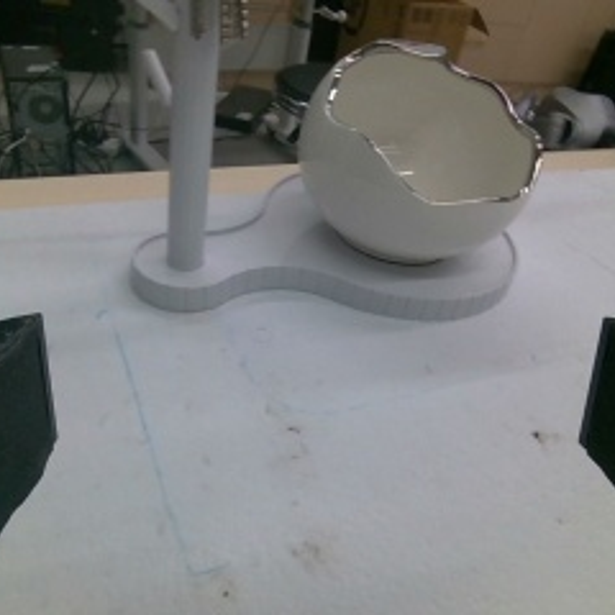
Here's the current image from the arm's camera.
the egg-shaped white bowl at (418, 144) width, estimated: 12.6 cm.
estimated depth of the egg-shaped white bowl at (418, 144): 36.5 cm.
